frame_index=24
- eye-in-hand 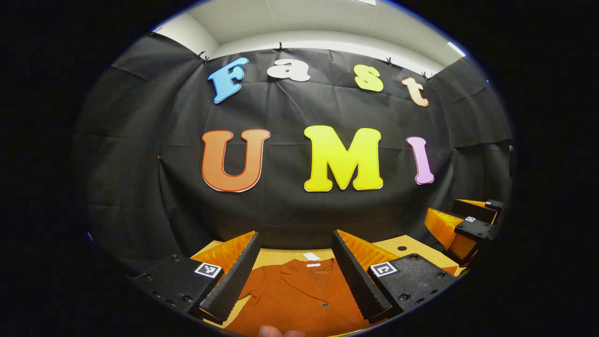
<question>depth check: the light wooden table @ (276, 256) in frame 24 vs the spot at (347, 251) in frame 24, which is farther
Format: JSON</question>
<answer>{"answer": "light wooden table @ (276, 256) in frame 24"}</answer>
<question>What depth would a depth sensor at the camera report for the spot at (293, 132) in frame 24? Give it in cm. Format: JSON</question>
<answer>{"answer_cm": 59.2}</answer>
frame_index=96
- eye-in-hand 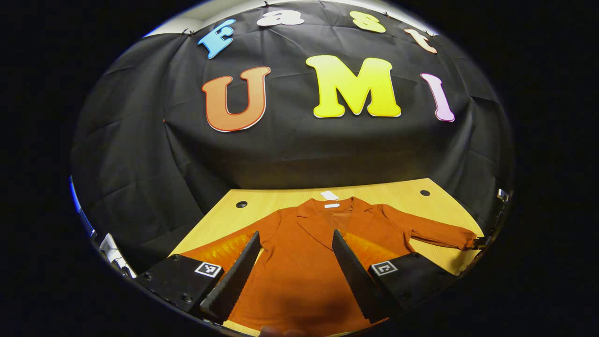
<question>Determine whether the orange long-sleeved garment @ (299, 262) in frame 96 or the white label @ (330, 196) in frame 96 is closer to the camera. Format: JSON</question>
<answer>{"answer": "orange long-sleeved garment"}</answer>
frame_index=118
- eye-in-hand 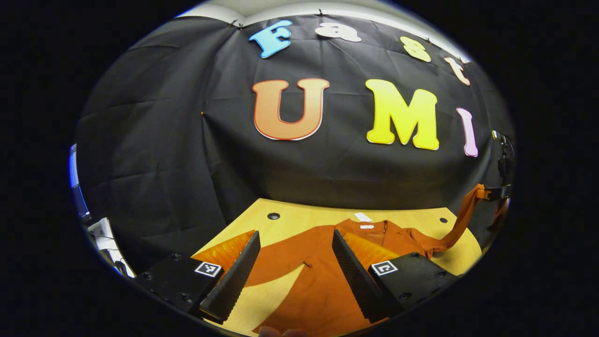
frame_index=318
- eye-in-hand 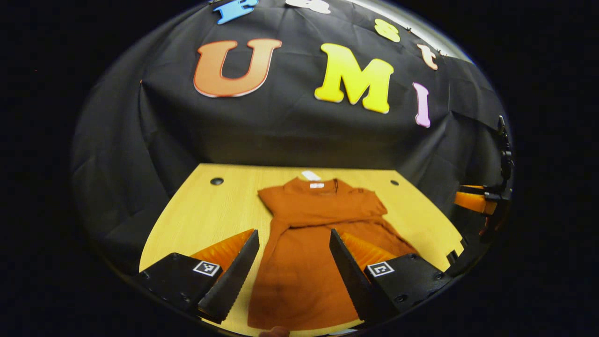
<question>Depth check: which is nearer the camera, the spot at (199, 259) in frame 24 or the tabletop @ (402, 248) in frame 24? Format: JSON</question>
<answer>{"answer": "spot at (199, 259) in frame 24"}</answer>
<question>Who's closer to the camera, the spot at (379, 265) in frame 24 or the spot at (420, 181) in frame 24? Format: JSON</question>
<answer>{"answer": "spot at (379, 265) in frame 24"}</answer>
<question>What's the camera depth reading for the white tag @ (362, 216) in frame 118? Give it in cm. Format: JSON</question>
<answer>{"answer_cm": 57.3}</answer>
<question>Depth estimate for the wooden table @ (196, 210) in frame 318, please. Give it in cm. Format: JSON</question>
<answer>{"answer_cm": 35.8}</answer>
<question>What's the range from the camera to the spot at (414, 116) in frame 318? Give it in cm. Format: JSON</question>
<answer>{"answer_cm": 54.9}</answer>
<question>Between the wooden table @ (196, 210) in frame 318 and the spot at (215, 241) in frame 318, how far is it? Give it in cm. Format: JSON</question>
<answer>{"answer_cm": 14.7}</answer>
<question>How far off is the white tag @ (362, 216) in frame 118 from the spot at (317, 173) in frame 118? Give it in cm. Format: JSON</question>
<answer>{"answer_cm": 29.5}</answer>
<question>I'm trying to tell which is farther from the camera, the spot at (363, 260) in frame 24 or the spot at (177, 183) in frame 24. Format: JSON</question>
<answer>{"answer": "spot at (177, 183) in frame 24"}</answer>
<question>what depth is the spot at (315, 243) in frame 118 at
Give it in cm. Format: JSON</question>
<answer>{"answer_cm": 42.1}</answer>
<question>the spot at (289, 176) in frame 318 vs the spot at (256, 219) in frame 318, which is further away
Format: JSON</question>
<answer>{"answer": "spot at (289, 176) in frame 318"}</answer>
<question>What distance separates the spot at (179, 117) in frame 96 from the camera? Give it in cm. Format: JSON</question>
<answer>{"answer_cm": 51.4}</answer>
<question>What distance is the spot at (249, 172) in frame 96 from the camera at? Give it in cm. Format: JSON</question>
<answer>{"answer_cm": 64.9}</answer>
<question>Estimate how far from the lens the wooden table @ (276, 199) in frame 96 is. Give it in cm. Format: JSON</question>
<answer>{"answer_cm": 63.6}</answer>
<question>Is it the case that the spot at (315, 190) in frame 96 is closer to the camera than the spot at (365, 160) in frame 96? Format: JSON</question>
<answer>{"answer": false}</answer>
